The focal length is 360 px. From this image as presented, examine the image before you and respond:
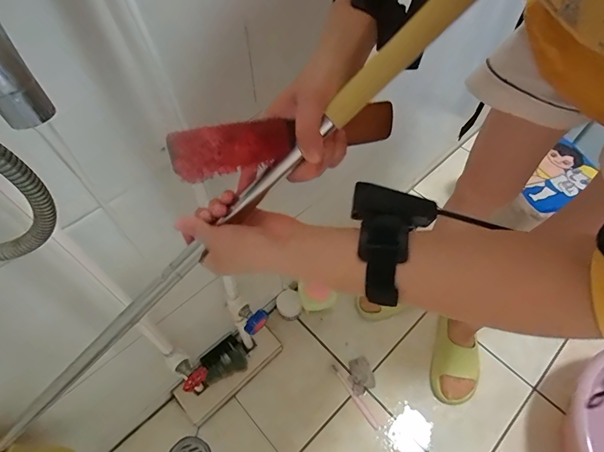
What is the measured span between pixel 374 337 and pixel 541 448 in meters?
0.46

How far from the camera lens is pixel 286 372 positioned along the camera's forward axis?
95.7cm

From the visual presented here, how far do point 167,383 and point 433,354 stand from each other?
0.68 metres

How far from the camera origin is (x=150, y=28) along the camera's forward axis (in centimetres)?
31.9

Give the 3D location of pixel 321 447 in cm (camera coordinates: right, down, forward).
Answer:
(4.6, 53.1, 85.7)

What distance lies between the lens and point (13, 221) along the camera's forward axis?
313mm

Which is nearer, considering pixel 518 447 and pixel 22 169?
pixel 22 169

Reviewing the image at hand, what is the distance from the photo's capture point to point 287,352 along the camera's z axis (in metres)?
0.98

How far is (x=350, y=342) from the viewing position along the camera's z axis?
38.62 inches

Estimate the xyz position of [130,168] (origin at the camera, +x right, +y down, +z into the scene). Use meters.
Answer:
(-0.197, -0.066, 0.413)

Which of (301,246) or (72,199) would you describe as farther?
(72,199)

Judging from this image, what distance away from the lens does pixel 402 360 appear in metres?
0.96

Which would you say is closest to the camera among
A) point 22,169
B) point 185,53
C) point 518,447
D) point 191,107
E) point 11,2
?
point 22,169

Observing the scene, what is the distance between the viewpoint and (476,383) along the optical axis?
902 mm

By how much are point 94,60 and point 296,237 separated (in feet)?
0.81

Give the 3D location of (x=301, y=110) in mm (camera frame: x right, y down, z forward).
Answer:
(0, -97, 300)

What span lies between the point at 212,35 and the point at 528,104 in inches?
16.48

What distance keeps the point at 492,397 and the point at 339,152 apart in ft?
2.95

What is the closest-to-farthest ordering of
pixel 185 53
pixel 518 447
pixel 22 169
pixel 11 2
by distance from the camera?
pixel 22 169
pixel 11 2
pixel 185 53
pixel 518 447

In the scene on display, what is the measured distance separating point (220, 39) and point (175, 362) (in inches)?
21.22

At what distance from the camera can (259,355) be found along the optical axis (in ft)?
3.11

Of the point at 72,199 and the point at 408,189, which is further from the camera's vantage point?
the point at 408,189

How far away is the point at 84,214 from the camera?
405mm
